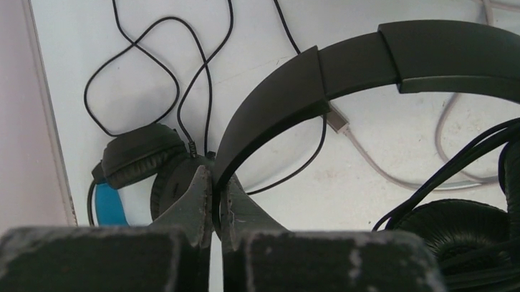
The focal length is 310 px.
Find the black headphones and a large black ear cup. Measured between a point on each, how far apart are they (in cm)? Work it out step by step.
Black headphones: pixel (424, 56), depth ≈ 7.3 cm
Large black ear cup: pixel (139, 151), depth ≈ 33.3 cm
Gap in the image plane ≈ 14.3 cm
Depth gap = 33.3 − 7.3 = 26.0 cm
Straight-line distance = √(gap in the image plane² + depth gap²) = √(14.3² + 26.0²) = 29.7 cm
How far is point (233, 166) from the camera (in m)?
0.102
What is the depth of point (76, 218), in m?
0.523
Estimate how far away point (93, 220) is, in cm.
43.5
